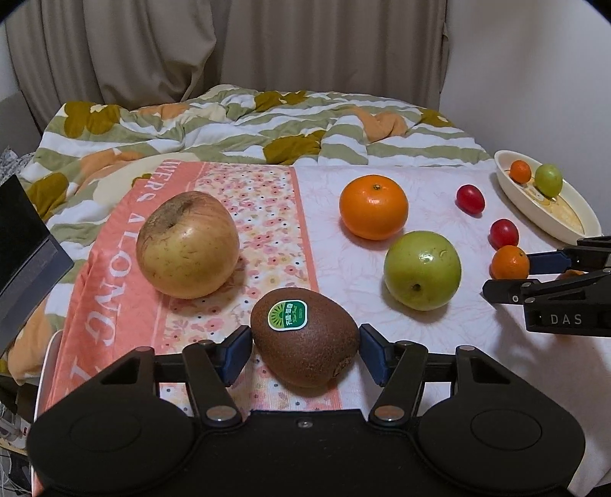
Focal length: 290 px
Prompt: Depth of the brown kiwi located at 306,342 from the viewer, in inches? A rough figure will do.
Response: 5 inches

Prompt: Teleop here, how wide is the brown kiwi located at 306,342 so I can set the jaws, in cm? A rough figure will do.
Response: 6 centimeters

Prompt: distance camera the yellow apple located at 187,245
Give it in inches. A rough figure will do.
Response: 6 inches

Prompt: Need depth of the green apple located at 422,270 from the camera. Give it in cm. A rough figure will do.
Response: 16 centimeters

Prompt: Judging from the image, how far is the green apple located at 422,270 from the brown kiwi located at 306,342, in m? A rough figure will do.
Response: 0.09 meters

